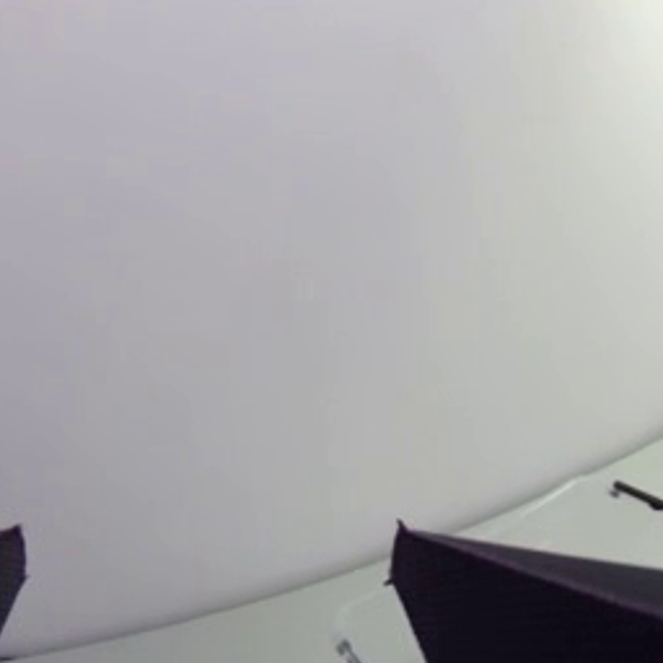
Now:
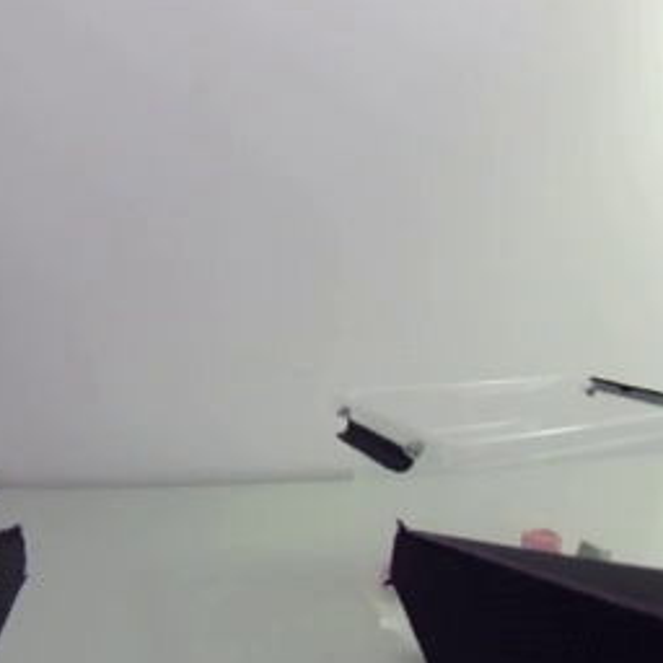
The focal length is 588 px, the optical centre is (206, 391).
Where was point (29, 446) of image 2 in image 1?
[32, 617]
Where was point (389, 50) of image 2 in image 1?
[302, 73]
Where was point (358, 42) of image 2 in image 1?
[262, 75]
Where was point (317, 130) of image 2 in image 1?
[239, 206]
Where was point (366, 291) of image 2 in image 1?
[340, 377]
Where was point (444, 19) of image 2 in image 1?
[359, 11]
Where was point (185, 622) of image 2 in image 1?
out of view
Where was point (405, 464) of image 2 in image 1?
out of view
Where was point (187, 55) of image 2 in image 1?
[60, 157]
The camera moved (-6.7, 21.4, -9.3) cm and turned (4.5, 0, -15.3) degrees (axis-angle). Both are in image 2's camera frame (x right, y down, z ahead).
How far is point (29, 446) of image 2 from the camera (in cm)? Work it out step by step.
Same point in image 1: (32, 617)
Lens distortion: too large to triangulate
Estimated depth ≈ 80.8 cm
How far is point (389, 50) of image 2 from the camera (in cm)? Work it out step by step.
Same point in image 1: (302, 73)
Lens distortion: too large to triangulate
Estimated depth ≈ 70.2 cm
